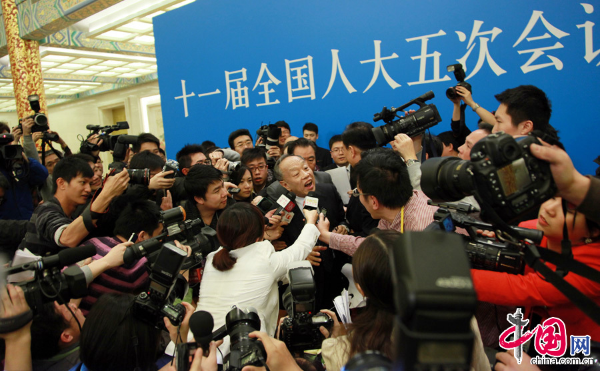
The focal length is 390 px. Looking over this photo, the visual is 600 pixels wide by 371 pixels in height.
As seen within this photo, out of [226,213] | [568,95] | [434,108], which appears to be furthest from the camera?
[568,95]

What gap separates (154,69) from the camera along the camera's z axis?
9.46m

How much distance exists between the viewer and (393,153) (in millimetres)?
1695

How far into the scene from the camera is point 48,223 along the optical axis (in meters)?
1.94

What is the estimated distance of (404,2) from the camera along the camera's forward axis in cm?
329

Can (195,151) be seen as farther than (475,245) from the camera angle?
Yes

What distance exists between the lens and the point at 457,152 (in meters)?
2.85

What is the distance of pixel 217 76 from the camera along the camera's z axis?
4.57m

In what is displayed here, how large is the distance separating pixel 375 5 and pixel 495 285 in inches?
116

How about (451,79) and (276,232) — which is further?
(451,79)

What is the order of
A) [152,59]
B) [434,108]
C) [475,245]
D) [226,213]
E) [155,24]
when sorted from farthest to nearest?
1. [152,59]
2. [155,24]
3. [434,108]
4. [226,213]
5. [475,245]

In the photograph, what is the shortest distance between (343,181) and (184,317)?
1765mm

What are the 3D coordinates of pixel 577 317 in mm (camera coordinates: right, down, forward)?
(851, 405, 1184)

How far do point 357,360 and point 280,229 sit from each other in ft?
5.22

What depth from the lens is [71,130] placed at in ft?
40.0

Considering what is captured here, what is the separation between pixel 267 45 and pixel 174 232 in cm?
321

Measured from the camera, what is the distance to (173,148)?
199 inches

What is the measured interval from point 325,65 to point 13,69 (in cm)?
506

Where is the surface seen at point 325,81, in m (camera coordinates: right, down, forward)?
(0.25, -1.03, 3.82)

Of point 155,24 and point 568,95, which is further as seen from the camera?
point 155,24

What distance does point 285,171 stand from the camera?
2.33 metres

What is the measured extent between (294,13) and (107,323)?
3.57 m

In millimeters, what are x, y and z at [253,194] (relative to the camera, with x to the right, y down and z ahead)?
(-324, 63, 2699)
